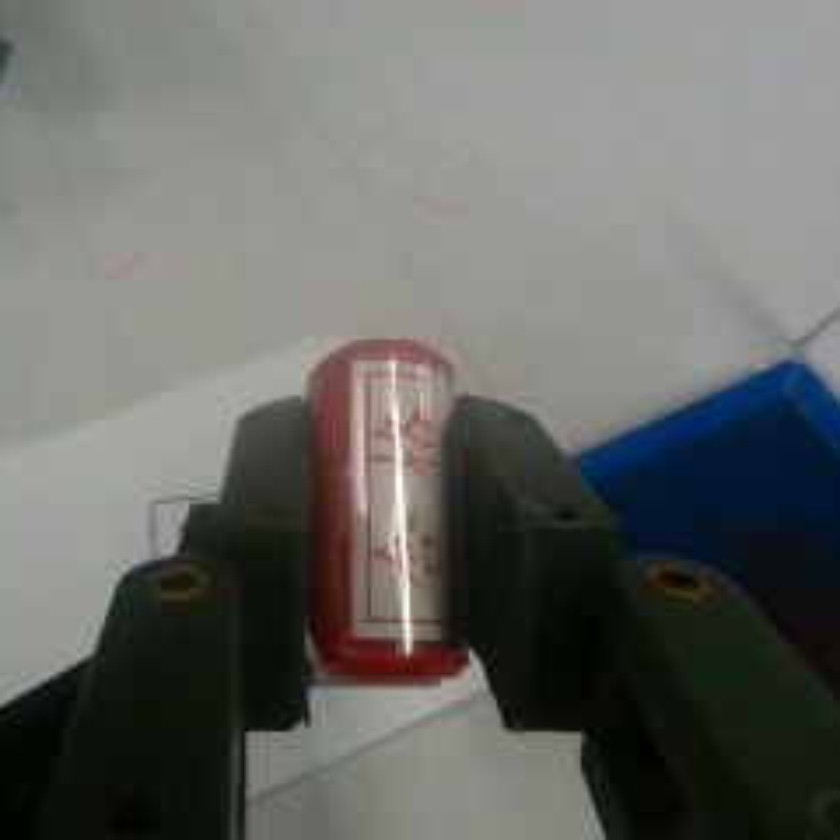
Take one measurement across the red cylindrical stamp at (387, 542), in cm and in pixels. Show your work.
Physical size ≈ 4.3 cm
Edges: (385, 341), (390, 680)
Size in pixels = √((390 - 385)² + (680 - 341)²) = 339 px
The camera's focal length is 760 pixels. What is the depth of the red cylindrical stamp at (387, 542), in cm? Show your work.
Depth = focal length × physical size / size in pixels = 760 × 4.3 / 339 = 9.6 cm
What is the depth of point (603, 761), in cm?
7.3
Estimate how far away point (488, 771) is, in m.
0.167
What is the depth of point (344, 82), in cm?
28.0
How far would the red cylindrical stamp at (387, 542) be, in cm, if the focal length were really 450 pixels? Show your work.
Depth = focal length × physical size / size in pixels = 450 × 4.3 / 339 = 5.7 cm
